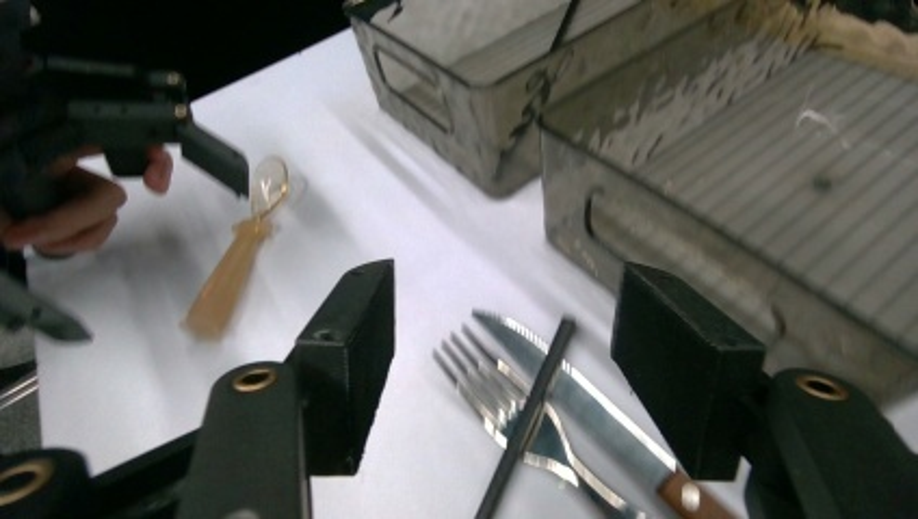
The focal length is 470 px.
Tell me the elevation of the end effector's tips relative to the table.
0.104 m.
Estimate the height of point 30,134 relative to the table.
0.107 m.
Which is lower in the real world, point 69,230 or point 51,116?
Point 69,230.
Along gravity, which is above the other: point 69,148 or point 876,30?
Point 69,148.
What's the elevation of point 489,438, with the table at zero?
0.000 m.
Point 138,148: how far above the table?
0.083 m.
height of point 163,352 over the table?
0.000 m.
